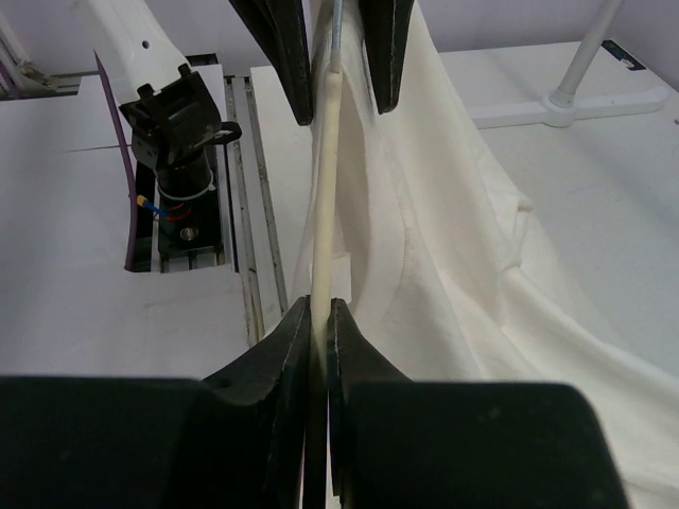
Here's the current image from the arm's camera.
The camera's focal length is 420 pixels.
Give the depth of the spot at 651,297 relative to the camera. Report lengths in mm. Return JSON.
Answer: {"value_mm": 446}
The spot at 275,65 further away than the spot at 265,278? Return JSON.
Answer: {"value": false}
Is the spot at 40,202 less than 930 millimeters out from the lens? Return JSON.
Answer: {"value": true}
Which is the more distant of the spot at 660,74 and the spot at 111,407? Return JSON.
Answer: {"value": "spot at 660,74"}
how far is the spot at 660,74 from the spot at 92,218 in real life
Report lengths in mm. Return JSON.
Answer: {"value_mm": 940}
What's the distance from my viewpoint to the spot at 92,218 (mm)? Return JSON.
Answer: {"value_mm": 493}
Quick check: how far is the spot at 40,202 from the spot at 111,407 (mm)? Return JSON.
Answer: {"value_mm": 597}
